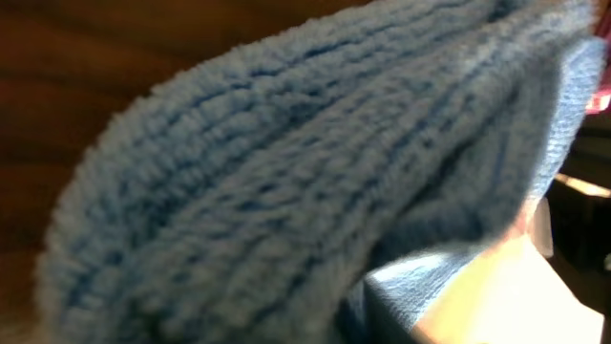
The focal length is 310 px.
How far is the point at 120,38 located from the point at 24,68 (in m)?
0.013

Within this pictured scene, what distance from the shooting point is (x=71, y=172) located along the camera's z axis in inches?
2.02

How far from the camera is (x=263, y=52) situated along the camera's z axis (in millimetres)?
65

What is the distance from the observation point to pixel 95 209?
0.055m

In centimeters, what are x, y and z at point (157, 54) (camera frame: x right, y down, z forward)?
(-2.6, -2.0, 5.3)

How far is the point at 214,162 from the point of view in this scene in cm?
6.1

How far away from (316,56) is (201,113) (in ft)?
0.093

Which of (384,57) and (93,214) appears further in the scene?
(384,57)

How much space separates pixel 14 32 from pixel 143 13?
0.055 feet

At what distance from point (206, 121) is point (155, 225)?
0.022 metres

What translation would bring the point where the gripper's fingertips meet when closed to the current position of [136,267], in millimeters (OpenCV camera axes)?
(-30, -16, -39)

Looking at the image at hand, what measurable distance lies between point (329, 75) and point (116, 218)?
0.052 m

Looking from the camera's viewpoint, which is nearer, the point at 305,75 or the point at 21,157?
the point at 21,157

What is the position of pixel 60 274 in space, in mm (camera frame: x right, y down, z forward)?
(-43, 18, 53)

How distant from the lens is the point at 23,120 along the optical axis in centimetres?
4.5

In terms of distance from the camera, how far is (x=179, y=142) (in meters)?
0.058

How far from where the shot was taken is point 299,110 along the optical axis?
6.8cm

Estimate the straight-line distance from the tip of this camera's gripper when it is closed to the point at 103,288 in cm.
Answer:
5.5

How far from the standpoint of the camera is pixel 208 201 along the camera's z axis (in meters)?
0.061

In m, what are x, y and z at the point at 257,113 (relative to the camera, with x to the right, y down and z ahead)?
(-0.010, -0.012, 0.064)

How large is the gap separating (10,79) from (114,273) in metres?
0.034

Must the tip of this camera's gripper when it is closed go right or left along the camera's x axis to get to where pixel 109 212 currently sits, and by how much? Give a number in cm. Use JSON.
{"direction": "left", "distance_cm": 3.5}

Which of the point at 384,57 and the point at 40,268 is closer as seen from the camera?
the point at 40,268

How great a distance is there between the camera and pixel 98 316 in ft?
0.178
